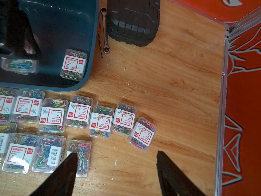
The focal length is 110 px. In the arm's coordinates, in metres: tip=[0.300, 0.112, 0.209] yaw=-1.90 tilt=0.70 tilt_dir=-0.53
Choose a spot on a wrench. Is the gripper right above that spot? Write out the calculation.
Wrench: pixel (104, 28)
Going straight down, the gripper lands at: (106, 135)
Offset right in the picture ≈ -0.014 m
Offset up in the picture ≈ 0.279 m
Picture right, in the arm's axes = (cos(yaw), sin(yaw)) = (cos(-1.90), sin(-1.90)) = (-0.323, -0.946)
Picture up, in the arm's axes = (-sin(yaw), cos(yaw)) = (0.946, -0.323)
Move = offset right × picture right + offset up × picture up = -0.014 × (-0.323, -0.946) + 0.279 × (0.946, -0.323) = (0.268, -0.077) m
Target = tip + move = (0.300, 0.112) + (0.268, -0.077) = (0.568, 0.035) m
Length of the move = √(0.268² + (-0.077)²) = 0.279 m
Lined up (within 0.02 m)? 0.279 ≥ 0.02, so no
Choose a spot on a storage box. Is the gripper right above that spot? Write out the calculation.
Storage box: pixel (65, 25)
Going straight down, the gripper lands at: (106, 135)
Offset right in the picture ≈ -0.122 m
Offset up in the picture ≈ 0.273 m
Picture right, in the arm's axes = (cos(yaw), sin(yaw)) = (cos(-1.90), sin(-1.90)) = (-0.323, -0.946)
Picture up, in the arm's axes = (-sin(yaw), cos(yaw)) = (0.946, -0.323)
Move = offset right × picture right + offset up × picture up = -0.122 × (-0.323, -0.946) + 0.273 × (0.946, -0.323) = (0.298, 0.027) m
Target = tip + move = (0.300, 0.112) + (0.298, 0.027) = (0.598, 0.139) m
Length of the move = √(0.298² + 0.027²) = 0.299 m
Lined up (within 0.02 m)? 0.299 ≥ 0.02, so no
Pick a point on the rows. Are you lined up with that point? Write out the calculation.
Rows: pixel (53, 115)
Going straight down, the gripper lands at: (106, 135)
Offset right in the picture ≈ -0.120 m
Offset up in the picture ≈ 0.041 m
Picture right, in the arm's axes = (cos(yaw), sin(yaw)) = (cos(-1.90), sin(-1.90)) = (-0.323, -0.946)
Picture up, in the arm's axes = (-sin(yaw), cos(yaw)) = (0.946, -0.323)
Move = offset right × picture right + offset up × picture up = -0.120 × (-0.323, -0.946) + 0.041 × (0.946, -0.323) = (0.078, 0.100) m
Target = tip + move = (0.300, 0.112) + (0.078, 0.100) = (0.378, 0.212) m
Length of the move = √(0.078² + 0.100²) = 0.127 m
Lined up (within 0.02 m)? 0.127 ≥ 0.02, so no
